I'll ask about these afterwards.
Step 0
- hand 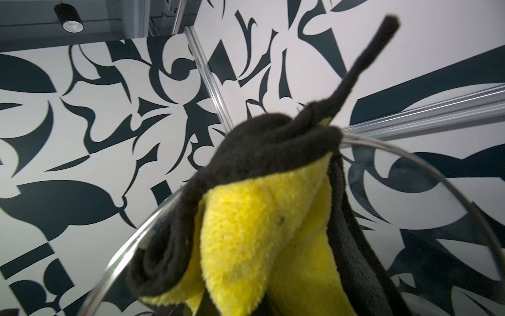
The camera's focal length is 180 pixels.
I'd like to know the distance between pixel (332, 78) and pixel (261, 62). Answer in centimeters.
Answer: Around 21.5 cm.
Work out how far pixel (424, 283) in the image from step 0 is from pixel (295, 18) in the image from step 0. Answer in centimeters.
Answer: Around 61.6 cm.
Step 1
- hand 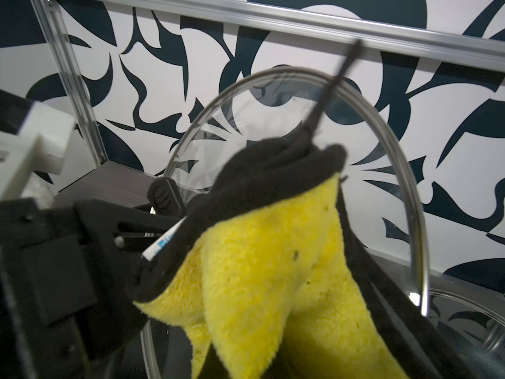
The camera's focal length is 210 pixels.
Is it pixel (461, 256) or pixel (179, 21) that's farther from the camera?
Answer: Pixel (461, 256).
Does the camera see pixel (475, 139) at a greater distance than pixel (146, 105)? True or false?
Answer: False.
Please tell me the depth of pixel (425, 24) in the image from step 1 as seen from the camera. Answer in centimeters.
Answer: Around 31.4 cm.
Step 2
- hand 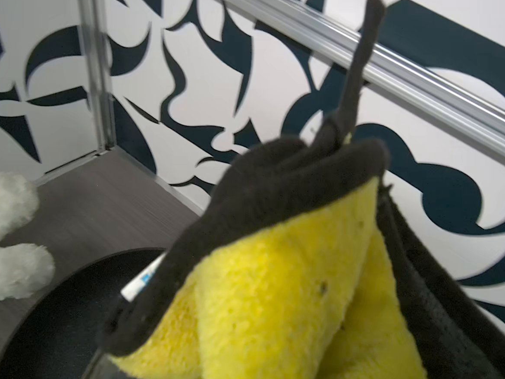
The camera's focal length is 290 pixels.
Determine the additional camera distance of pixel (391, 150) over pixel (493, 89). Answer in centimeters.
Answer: Around 8.7 cm.
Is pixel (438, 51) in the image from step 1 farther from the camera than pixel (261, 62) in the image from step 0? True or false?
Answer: False.
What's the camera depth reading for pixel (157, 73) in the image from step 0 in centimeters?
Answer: Around 63.7 cm.
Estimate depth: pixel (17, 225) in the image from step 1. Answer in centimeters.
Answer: Around 7.9 cm.
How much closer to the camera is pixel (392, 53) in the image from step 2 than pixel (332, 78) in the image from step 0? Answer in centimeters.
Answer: 8.6 cm.
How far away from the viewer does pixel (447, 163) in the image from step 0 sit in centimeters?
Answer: Around 32.5 cm.
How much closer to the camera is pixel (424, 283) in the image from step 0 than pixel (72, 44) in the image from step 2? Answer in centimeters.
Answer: 13.6 cm.
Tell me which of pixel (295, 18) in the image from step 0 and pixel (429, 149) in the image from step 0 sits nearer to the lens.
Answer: Pixel (429, 149) in the image from step 0.
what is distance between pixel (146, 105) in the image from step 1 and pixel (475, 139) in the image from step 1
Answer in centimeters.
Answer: Around 68.7 cm.
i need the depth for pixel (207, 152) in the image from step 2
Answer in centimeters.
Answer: Around 56.9 cm.
